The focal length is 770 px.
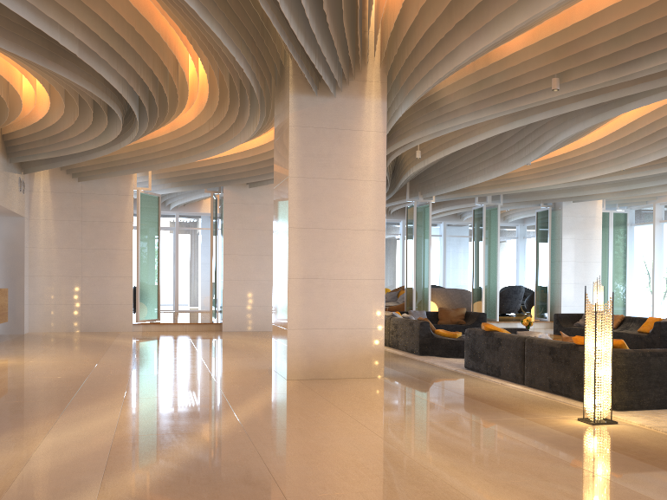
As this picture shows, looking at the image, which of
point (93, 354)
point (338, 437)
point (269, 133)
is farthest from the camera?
point (269, 133)

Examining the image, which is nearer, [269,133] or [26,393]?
[26,393]

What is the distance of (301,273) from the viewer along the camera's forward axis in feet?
31.3

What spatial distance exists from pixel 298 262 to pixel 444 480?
5231 mm

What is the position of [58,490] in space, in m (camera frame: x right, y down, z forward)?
(-1.57, 1.37, 4.43)

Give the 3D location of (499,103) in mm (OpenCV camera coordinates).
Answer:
(2214, -1950, 10248)

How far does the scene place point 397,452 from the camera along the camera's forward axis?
17.6 feet

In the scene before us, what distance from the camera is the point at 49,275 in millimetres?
18256

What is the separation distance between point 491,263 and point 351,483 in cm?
1718

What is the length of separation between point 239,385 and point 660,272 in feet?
51.1

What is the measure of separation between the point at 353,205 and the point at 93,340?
26.6 ft

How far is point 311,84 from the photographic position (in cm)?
915

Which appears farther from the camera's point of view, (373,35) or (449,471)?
(373,35)

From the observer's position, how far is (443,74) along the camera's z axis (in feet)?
28.1

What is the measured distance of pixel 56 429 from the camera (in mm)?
6260

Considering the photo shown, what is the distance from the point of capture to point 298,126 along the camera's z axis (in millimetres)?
9605

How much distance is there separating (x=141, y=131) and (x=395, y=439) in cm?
862

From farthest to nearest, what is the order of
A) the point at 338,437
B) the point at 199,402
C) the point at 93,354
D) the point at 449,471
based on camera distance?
the point at 93,354 > the point at 199,402 > the point at 338,437 > the point at 449,471

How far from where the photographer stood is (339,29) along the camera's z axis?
855cm

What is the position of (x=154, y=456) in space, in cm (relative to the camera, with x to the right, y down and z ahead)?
(-122, 141, 528)

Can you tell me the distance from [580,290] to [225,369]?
526 inches

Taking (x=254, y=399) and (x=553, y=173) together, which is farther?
(x=553, y=173)

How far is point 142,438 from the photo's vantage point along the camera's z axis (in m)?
5.90
